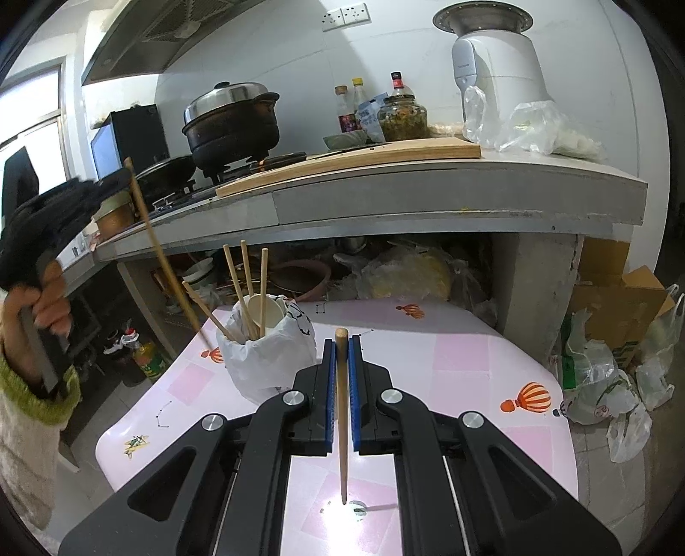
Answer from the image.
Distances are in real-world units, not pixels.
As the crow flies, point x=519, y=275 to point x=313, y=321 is 41.2 centimeters.
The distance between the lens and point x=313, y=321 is 55.1 centimeters.
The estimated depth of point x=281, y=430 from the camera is 6.5 centimeters.
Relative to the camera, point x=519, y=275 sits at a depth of 37.0 centimeters.
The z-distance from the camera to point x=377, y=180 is 32.7 centimeters.
